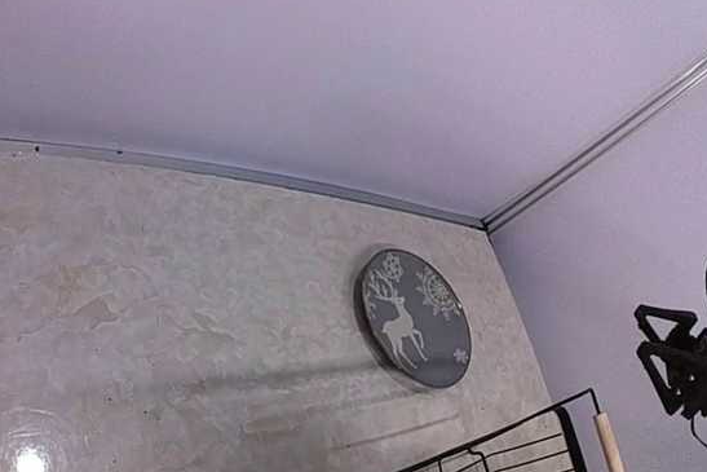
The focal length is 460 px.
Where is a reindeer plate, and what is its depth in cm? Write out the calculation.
Position in the image: (416, 318)
Edge pixels: (375, 256), (457, 380)
Apparent size = sqrt((457 - 375)^2 + (380 - 256)^2) = 149 px
Real size ≈ 21.2 cm
Depth = focal length * real size / apparent size = 460 * 21.2 / 149 = 65.4 cm
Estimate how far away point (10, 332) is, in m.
0.342
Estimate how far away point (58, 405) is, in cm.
34.1
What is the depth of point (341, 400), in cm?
51.3
